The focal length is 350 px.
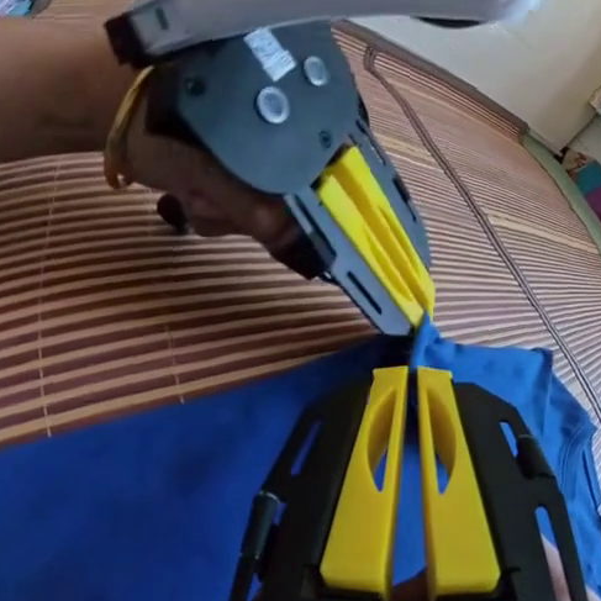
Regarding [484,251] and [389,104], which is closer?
[484,251]

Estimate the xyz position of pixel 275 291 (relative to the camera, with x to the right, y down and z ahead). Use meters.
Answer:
(-0.025, -0.009, 0.356)

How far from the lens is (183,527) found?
0.21 metres

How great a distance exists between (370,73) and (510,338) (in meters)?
0.93

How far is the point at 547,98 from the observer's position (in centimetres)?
130.1

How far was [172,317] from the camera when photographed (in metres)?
0.30

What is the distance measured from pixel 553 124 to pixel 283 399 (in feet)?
6.79

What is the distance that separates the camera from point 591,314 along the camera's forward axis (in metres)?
0.72

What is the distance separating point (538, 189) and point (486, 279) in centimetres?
88.0

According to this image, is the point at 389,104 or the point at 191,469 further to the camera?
the point at 389,104

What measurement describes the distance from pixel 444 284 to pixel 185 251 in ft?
1.16

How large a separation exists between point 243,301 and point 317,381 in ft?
0.34

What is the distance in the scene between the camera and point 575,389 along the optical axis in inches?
18.60

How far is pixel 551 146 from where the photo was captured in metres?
1.59

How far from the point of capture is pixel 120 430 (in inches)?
9.21

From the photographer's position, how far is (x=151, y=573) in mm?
184

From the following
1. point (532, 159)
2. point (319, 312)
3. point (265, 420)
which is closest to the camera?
point (265, 420)

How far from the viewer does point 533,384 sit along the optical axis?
405mm

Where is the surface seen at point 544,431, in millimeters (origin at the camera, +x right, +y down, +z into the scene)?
(333, 175, 371)

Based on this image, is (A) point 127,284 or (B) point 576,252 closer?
(A) point 127,284

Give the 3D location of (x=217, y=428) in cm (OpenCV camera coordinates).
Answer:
(-6.7, 9.3, 25.4)

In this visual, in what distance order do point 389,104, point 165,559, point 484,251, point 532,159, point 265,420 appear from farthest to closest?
point 532,159 > point 389,104 > point 484,251 > point 265,420 > point 165,559

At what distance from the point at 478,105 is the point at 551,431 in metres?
1.43
